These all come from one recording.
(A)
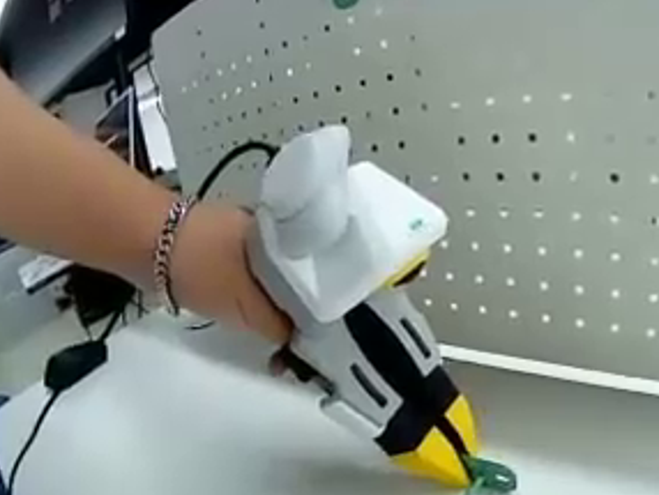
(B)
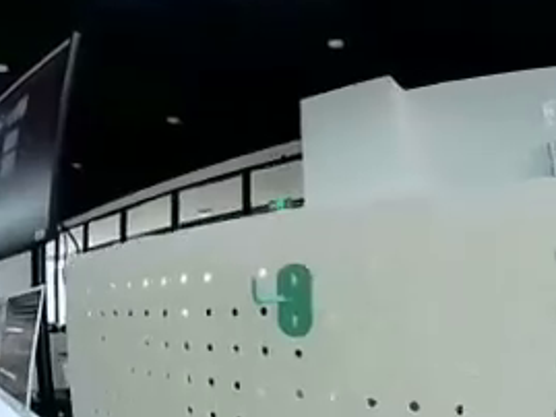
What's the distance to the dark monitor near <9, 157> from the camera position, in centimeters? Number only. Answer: 69.0
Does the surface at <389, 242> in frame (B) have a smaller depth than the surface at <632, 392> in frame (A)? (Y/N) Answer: Y
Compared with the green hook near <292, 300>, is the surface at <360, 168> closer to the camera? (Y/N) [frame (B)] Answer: N
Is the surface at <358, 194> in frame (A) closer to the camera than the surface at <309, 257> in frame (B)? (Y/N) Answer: Y
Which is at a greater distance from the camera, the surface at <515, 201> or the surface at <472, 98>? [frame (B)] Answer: surface at <472, 98>
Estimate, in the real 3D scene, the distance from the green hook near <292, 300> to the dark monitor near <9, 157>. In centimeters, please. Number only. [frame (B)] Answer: 67.1
